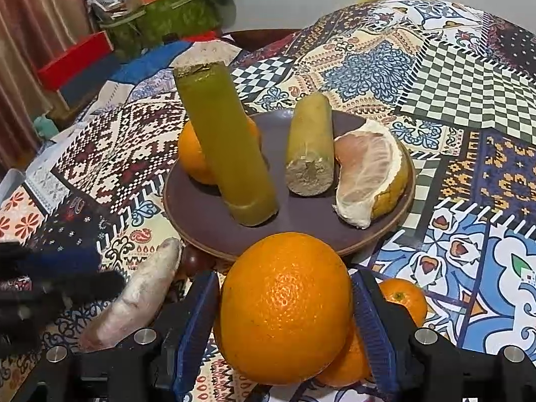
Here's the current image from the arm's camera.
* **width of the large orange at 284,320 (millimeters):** 48
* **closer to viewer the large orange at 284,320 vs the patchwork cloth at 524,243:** large orange
